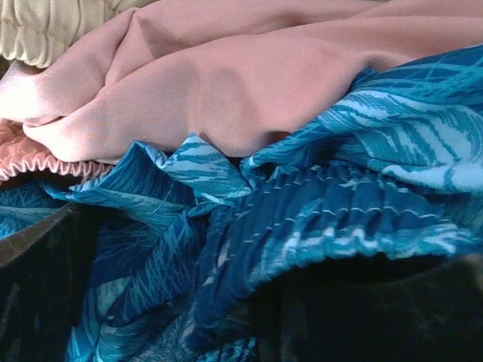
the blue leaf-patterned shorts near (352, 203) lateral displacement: right by 4.0cm
